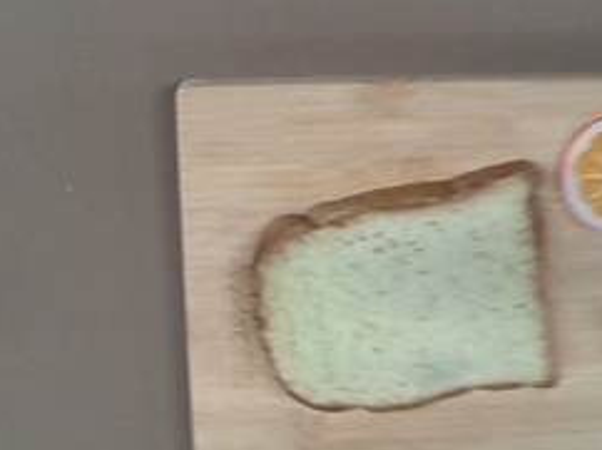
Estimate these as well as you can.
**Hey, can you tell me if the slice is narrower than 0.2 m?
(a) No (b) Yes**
(b) Yes

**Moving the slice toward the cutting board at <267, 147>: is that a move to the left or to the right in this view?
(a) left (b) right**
(a) left

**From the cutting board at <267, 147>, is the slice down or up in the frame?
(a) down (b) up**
(a) down

